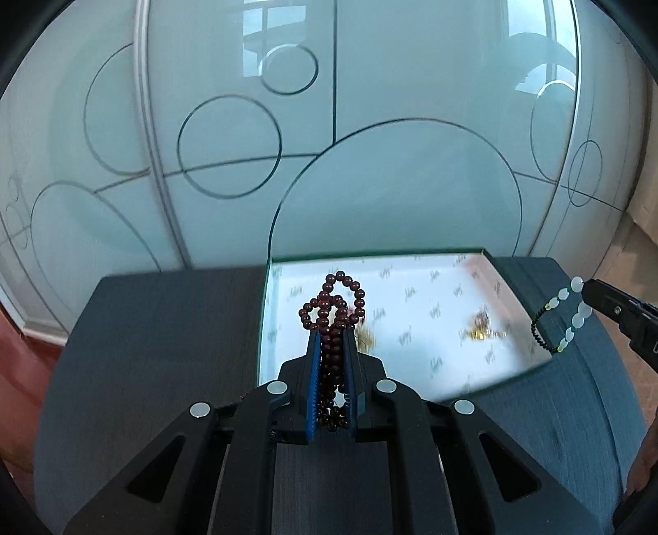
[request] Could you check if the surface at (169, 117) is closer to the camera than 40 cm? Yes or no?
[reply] Yes.
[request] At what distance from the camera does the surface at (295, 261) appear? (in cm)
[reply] About 33.2 cm.
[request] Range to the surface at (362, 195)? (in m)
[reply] About 0.351 m.
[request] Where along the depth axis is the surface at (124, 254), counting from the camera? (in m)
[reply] About 0.366 m.
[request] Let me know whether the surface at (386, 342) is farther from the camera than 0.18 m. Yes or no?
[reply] Yes.
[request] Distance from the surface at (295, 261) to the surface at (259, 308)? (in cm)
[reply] About 7.8 cm.
